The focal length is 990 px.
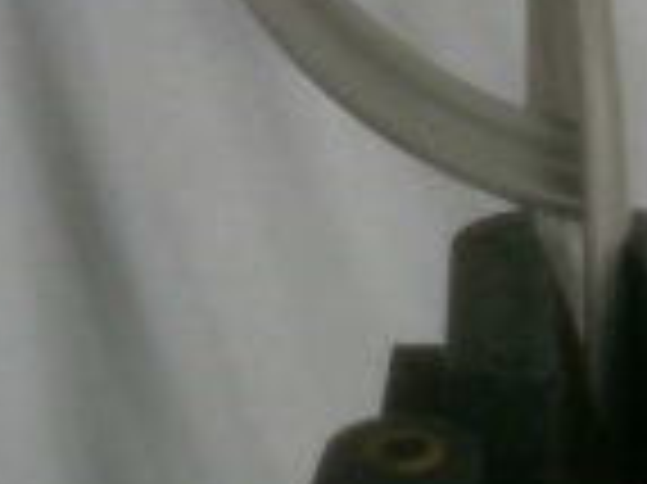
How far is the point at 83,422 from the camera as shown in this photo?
0.180 metres

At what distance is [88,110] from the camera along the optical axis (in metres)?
0.191

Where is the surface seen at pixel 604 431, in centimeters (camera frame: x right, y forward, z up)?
(2.6, 8.7, -1.7)

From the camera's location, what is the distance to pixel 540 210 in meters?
0.092

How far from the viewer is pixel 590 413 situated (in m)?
0.088

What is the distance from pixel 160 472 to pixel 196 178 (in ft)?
0.178

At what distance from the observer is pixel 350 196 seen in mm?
198

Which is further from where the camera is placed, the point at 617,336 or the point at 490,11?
the point at 490,11

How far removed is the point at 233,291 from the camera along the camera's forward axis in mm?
190

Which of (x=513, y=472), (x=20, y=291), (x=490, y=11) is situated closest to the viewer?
(x=513, y=472)

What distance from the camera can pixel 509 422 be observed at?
0.071m

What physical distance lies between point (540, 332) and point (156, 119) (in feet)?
0.424

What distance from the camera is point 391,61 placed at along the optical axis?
0.093m

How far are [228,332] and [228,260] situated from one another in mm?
14

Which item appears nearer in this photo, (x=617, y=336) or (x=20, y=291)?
(x=617, y=336)

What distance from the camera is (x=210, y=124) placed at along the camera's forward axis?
19.5 centimetres

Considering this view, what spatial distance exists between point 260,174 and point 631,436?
121 millimetres

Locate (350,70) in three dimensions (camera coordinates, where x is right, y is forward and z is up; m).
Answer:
(0.003, 0.093, 0.016)

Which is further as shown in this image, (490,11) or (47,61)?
(490,11)

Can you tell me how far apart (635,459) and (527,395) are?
0.021 m

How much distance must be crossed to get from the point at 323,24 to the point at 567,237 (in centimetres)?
3.1

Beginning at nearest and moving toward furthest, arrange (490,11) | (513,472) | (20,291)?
(513,472)
(20,291)
(490,11)

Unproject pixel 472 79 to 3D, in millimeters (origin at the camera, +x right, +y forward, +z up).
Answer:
(33, 210, 35)
